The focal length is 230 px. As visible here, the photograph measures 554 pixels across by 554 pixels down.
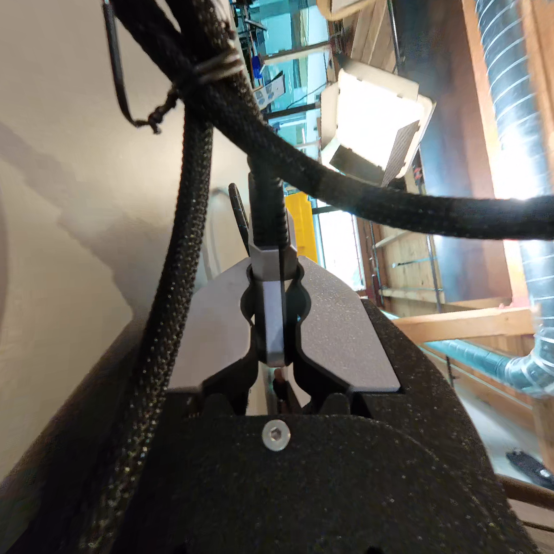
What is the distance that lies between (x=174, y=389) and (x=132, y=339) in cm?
3.4

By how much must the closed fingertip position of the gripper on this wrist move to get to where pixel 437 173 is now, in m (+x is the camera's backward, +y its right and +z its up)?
(-1.894, 1.409, 0.900)

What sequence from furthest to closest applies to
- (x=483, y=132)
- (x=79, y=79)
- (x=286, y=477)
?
(x=483, y=132) > (x=79, y=79) > (x=286, y=477)

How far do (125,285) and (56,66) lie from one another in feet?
0.223

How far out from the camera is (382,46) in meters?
4.417

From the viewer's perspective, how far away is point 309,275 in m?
0.108

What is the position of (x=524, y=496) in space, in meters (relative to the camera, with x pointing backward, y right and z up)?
(-0.276, 0.294, -0.260)

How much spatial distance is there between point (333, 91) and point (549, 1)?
2699 millimetres

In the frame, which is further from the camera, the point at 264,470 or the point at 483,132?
the point at 483,132

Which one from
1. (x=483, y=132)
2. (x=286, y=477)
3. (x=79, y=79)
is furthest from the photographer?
(x=483, y=132)

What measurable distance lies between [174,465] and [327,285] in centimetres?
7.8

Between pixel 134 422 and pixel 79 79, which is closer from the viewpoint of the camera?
pixel 134 422

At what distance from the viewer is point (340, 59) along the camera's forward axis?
1.844 ft

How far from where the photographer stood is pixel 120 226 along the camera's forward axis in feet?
0.281

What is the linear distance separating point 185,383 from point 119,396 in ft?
0.054

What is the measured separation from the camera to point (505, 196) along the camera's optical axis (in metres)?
1.840

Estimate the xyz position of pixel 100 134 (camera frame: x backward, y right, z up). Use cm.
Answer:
(-8.2, -6.2, 5.0)

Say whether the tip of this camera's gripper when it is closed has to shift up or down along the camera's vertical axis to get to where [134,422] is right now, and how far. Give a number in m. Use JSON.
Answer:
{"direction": "down", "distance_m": 0.039}

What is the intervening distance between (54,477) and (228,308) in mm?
60

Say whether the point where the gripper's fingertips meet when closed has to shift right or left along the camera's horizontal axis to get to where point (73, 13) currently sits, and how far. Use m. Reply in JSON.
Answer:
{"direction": "left", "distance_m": 0.067}

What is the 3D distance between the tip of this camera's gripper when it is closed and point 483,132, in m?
2.837

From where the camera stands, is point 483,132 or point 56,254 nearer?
point 56,254

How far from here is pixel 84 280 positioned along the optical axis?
6.9 centimetres

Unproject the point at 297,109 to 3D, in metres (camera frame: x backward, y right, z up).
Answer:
(-0.730, 0.066, 0.527)

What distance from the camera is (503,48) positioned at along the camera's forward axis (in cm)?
148.7

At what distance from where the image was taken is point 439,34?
7.512ft

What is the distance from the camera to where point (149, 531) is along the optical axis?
0.124 feet
